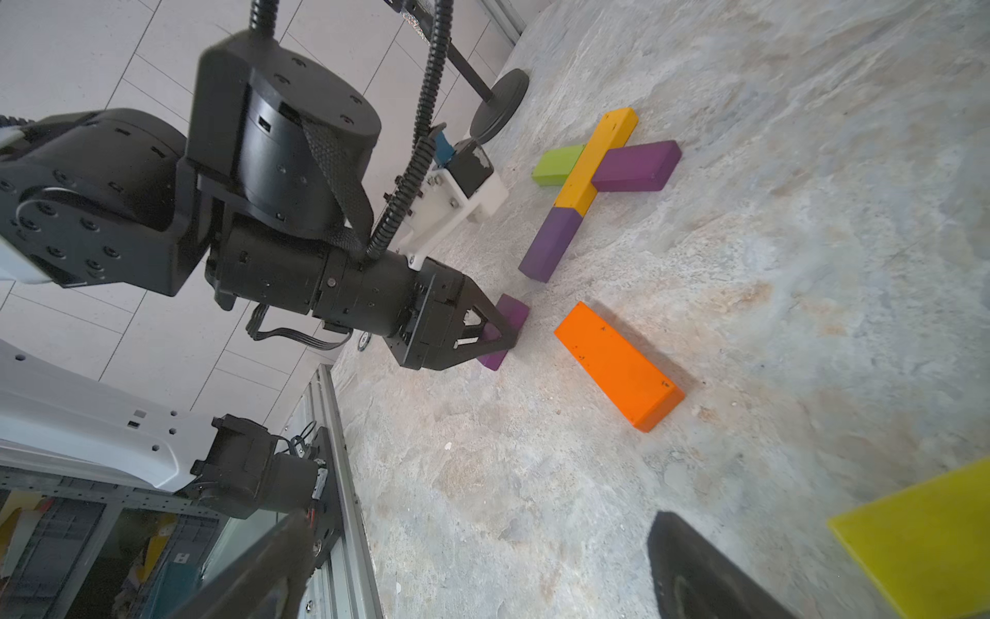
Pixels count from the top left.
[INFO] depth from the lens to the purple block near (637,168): 25.7 centimeters.
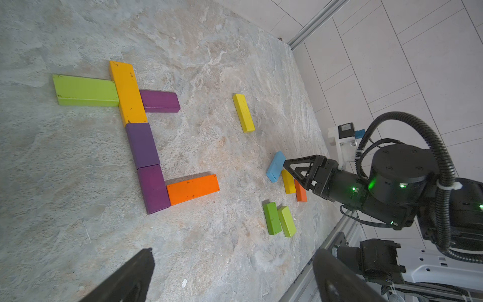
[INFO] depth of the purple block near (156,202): 22.2 centimeters.
